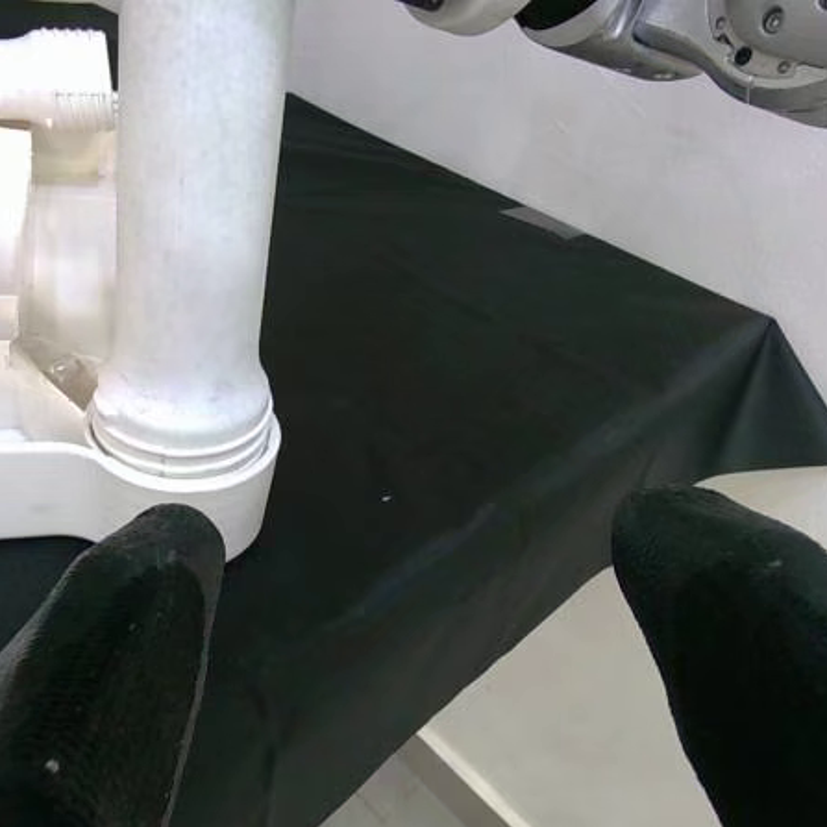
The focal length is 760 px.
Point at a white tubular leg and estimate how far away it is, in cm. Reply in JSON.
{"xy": [182, 402], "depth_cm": 25.6}
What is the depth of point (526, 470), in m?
0.369
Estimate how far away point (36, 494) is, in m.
0.267
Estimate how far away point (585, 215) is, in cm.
64.4
